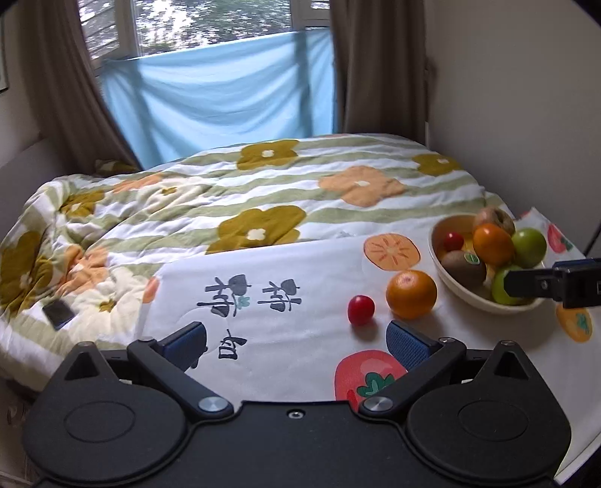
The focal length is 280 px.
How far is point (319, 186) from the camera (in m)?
0.910
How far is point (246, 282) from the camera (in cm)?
36.2
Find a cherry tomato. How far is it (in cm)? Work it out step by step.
Location: (361, 307)
Endpoints: (361, 295), (361, 325)
Size in the image = 325 - 295 = 30 px
Real size ~ 3.3 cm
Depth = focal length * real size / size in the image = 280 * 3.3 / 30 = 30.8 cm
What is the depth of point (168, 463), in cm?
4.0
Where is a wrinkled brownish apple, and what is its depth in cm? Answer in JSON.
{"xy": [495, 216], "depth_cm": 32.6}
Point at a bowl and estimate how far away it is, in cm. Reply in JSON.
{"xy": [460, 222], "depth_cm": 38.8}
